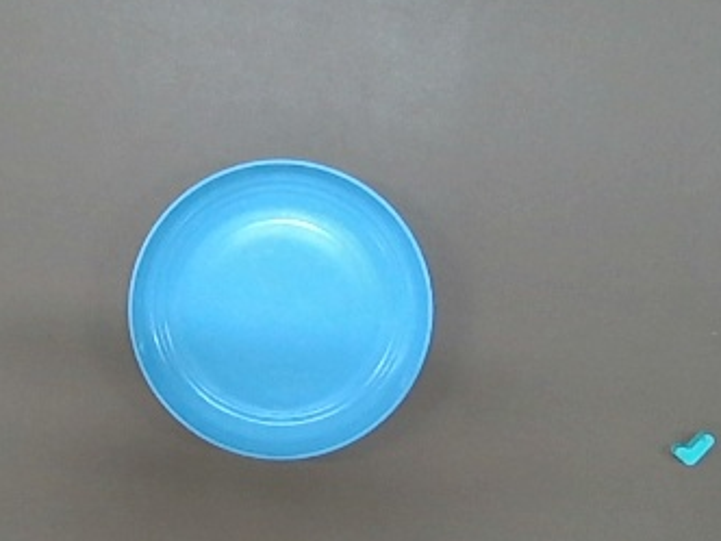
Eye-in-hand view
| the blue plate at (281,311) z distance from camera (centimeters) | 56.2 |
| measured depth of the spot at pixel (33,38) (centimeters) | 53.1 |
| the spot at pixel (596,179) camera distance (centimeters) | 57.4 |
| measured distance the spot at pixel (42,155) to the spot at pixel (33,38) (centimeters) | 7.6 |
